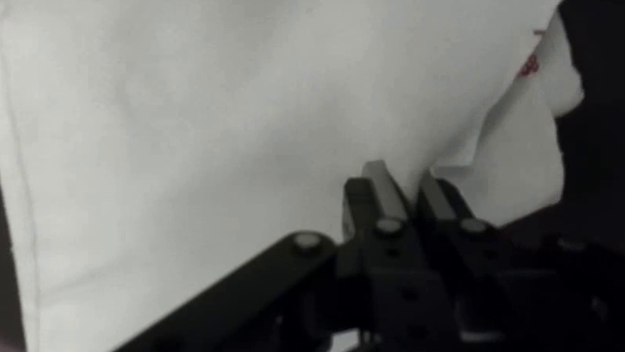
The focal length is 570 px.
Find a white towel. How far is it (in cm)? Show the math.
Position in the image: (276, 35)
Opposite edges: (3, 195), (536, 43)
Size in pixels = √((536 - 3)² + (195 - 43)²) = 554 px
Actual size ≈ 17.3 cm
Distance from the camera = focal length × actual size / size in pixels = 570 × 17.3 / 554 = 17.8 cm
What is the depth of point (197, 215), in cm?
18.2
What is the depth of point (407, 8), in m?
0.170
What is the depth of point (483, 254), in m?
0.120
